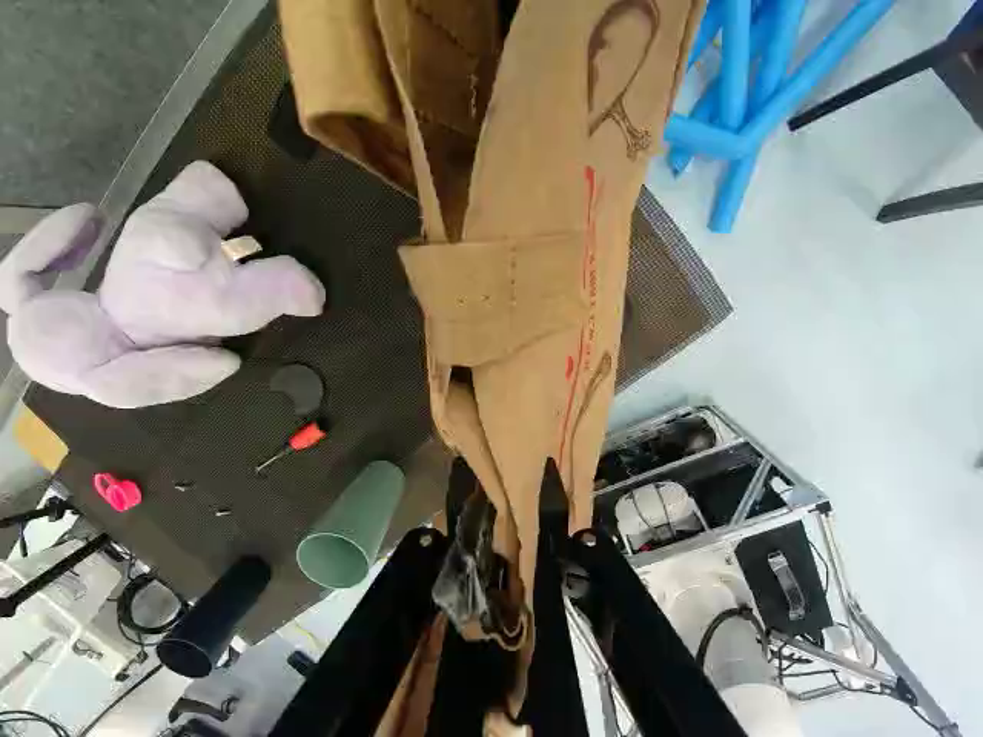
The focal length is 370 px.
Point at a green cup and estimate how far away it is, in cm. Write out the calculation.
Position in the image: (329, 556)
Edges: (332, 505), (380, 544)
Span in pixels = √((380 - 332)² + (544 - 505)²) = 62 px
True span ≈ 7.8 cm
Depth = focal length · true span / span in pixels = 370 · 7.8 / 62 = 46.5 cm
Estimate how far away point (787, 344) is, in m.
1.072
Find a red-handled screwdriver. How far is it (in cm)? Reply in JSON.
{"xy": [309, 436], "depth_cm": 55.2}
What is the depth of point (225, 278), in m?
0.395
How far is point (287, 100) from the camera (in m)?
0.421
